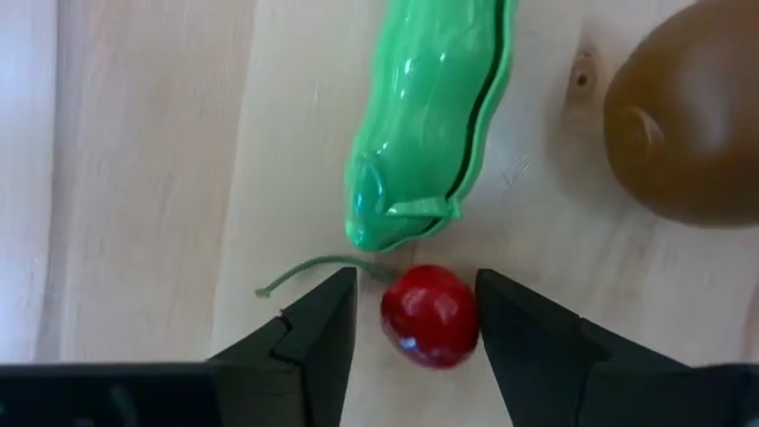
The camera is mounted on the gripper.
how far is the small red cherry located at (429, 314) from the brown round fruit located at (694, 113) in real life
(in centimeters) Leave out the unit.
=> 7
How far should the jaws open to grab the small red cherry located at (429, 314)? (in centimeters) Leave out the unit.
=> 3
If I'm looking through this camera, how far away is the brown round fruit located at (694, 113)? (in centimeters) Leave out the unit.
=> 7
